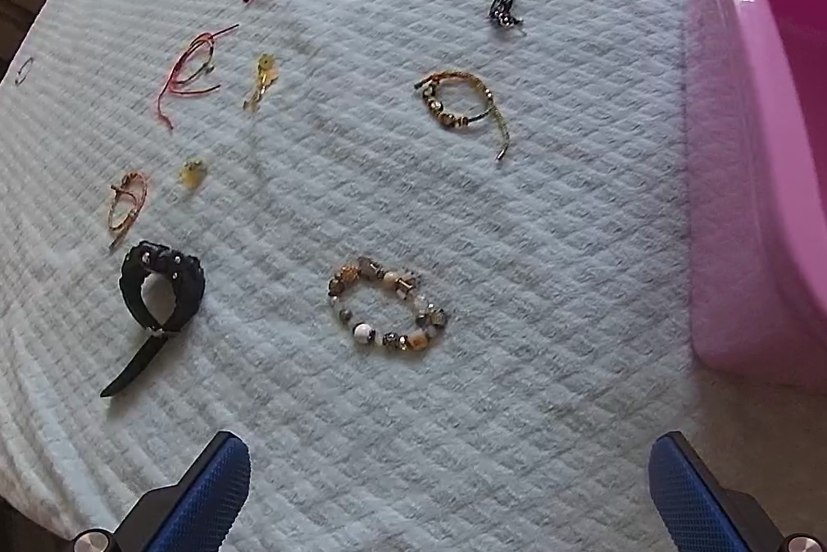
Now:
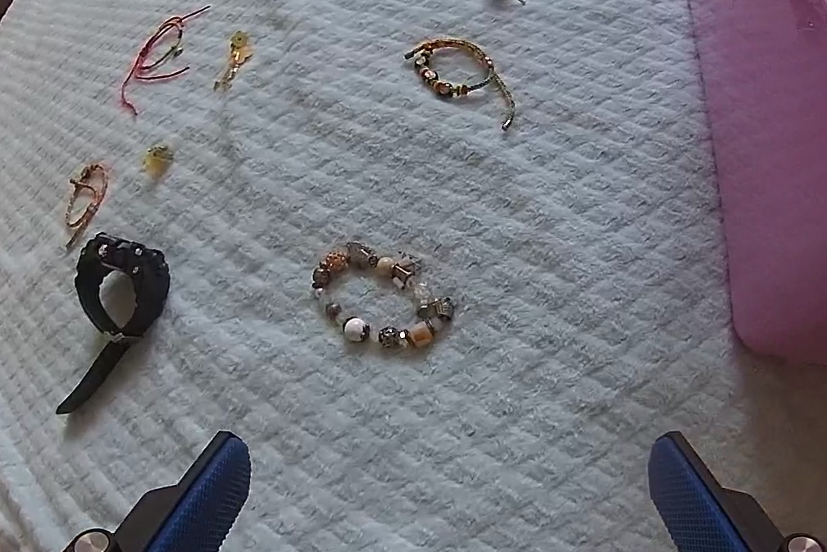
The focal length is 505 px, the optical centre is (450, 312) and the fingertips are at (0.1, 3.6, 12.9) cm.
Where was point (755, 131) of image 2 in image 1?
[731, 163]
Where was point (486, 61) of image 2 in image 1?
[486, 94]
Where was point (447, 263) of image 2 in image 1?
[443, 279]
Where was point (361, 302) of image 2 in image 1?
[369, 310]
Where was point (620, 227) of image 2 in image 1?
[595, 251]
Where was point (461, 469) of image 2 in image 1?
[445, 455]
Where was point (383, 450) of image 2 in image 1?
[382, 436]
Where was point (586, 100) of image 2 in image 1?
[575, 132]
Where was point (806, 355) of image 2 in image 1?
[765, 374]
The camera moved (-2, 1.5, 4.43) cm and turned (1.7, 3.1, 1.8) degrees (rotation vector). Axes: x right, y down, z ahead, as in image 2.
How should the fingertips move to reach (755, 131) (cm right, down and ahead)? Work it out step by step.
Match in image 1: (731, 163)
Lens distortion: too large to triangulate
Depth by eye ≈ 18.1 cm
Right of the camera ≈ 13.3 cm
Down from the camera ≈ -7.9 cm
Offset = (right, down, depth) - fingertips = (13.3, -7.9, 18.1) - (0.1, 3.6, 12.9) = (13.2, -11.5, 5.2) cm
Would closing now pinch that exact spot? no
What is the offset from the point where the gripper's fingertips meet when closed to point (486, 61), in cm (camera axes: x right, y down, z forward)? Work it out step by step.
Match in image 1: (486, 94)
Lens distortion: too large to triangulate
Depth by eye ≈ 29.5 cm
Right of the camera ≈ 2.3 cm
Down from the camera ≈ -16.0 cm
Offset = (right, down, depth) - fingertips = (2.3, -16.0, 29.5) - (0.1, 3.6, 12.9) = (2.2, -19.6, 16.6) cm
Would closing now pinch that exact spot? no
